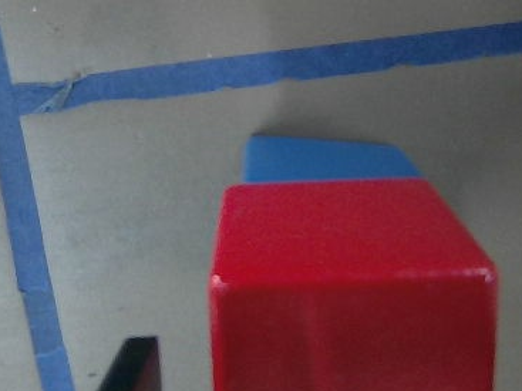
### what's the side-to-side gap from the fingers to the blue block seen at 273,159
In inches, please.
0.7 inches left, more or less.

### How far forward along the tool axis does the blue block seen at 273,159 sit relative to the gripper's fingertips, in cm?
2.5 centimetres forward.

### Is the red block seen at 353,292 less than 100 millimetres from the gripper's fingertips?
Yes.

